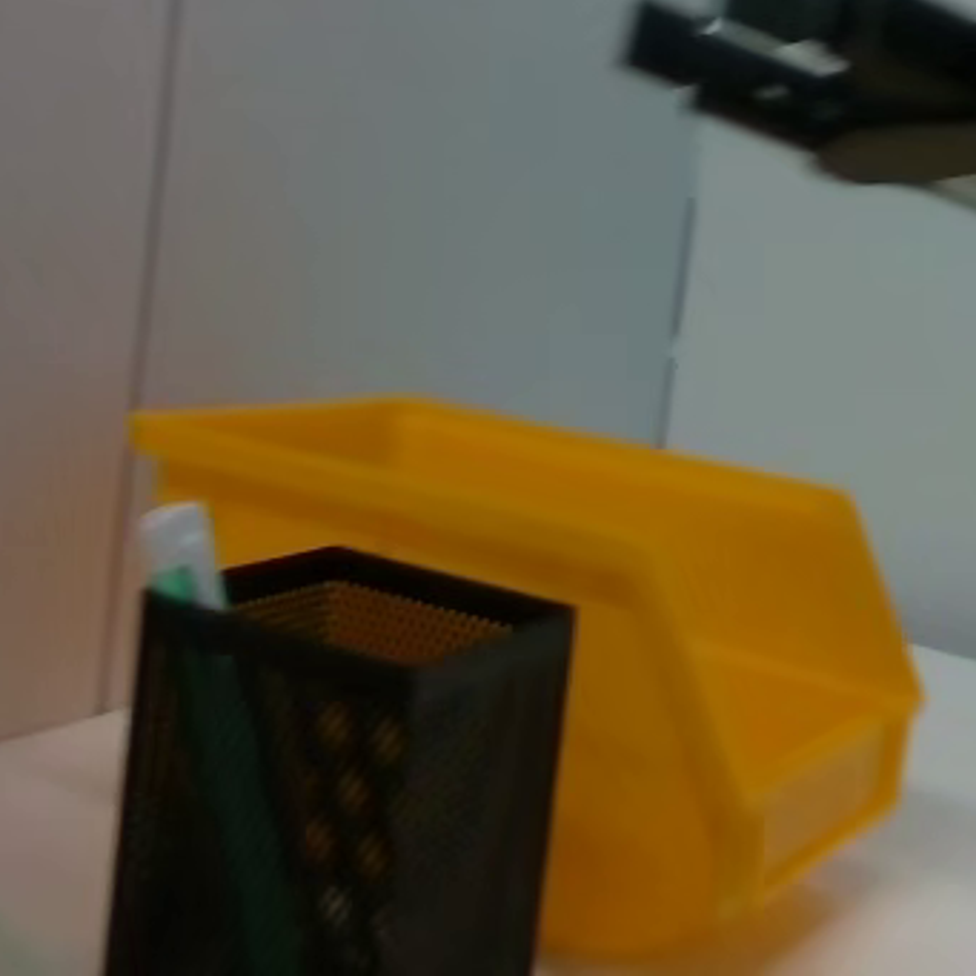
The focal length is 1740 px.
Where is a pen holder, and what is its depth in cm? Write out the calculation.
Pixel: (344, 734)
Edge pixels: (130, 752), (552, 795)
Apparent span = √((552 − 130)² + (795 − 752)²) = 424 px
Actual span ≈ 9.6 cm
Distance = focal length × actual span ÷ apparent span = 1740 × 9.6 ÷ 424 = 39.4 cm
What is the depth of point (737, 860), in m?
0.451
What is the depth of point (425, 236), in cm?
75.3
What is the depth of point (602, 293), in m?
0.902
